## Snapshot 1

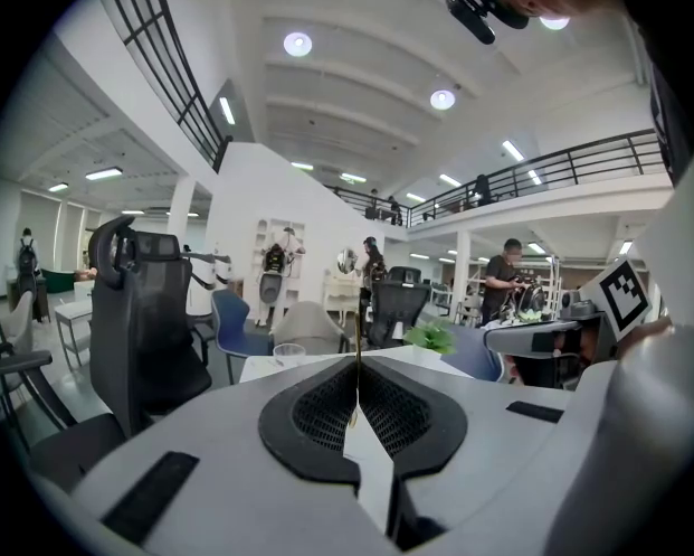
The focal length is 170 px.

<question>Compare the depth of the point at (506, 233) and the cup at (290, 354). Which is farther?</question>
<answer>The point at (506, 233).</answer>
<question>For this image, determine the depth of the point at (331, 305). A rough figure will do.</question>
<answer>3.3 m.</answer>
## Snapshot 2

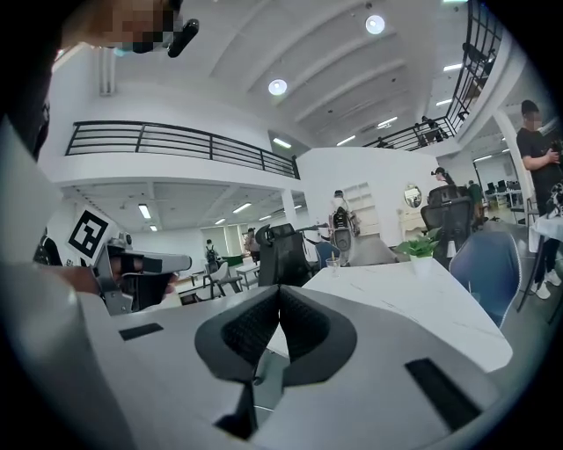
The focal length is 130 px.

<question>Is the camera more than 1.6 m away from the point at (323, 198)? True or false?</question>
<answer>True.</answer>
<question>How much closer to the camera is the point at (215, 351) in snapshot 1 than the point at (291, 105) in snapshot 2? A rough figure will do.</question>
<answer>2.8 m.</answer>
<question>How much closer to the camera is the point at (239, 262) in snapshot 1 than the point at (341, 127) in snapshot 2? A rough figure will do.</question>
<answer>2.8 m.</answer>
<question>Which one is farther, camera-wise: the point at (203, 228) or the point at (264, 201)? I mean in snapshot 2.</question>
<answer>The point at (203, 228).</answer>
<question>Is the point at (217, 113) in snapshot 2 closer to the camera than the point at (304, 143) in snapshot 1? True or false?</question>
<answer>True.</answer>
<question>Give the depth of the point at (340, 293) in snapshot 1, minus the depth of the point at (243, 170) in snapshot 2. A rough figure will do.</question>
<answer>0.5 m.</answer>
